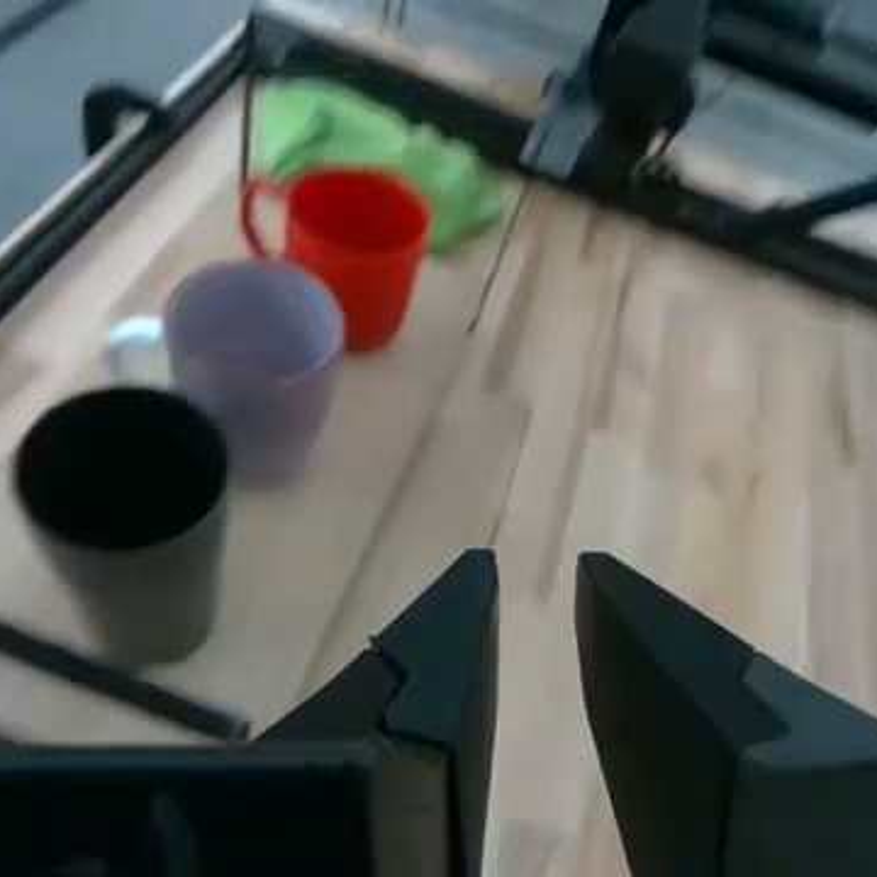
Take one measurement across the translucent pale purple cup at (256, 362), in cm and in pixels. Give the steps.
Physical size ≈ 9.5 cm
Endpoints: (175, 291), (322, 420)
Apparent size = √((322 − 175)² + (420 − 291)²) = 196 px
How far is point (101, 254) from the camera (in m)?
0.59
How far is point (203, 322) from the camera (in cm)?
40.8
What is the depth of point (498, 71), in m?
0.96
